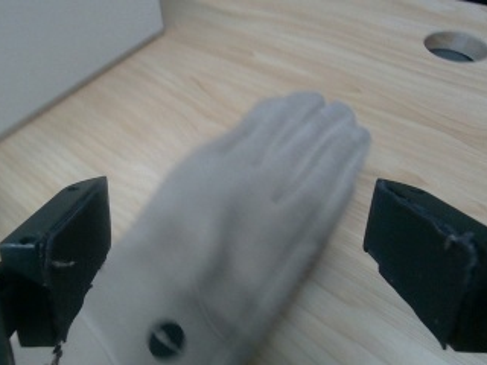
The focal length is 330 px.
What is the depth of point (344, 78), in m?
0.272
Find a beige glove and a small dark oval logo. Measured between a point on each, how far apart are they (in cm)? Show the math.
Beige glove: pixel (209, 262), depth ~ 16.6 cm
Small dark oval logo: pixel (166, 342), depth ~ 14.8 cm
Difference in the image plane ~ 3.8 cm
Depth difference = 16.6 - 14.8 = 1.8 cm
Straight-line distance = sqrt(difference in the image plane**2 + depth difference**2) = sqrt(3.8**2 + 1.8**2) = 4.2 cm
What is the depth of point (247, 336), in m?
0.153
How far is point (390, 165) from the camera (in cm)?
21.3
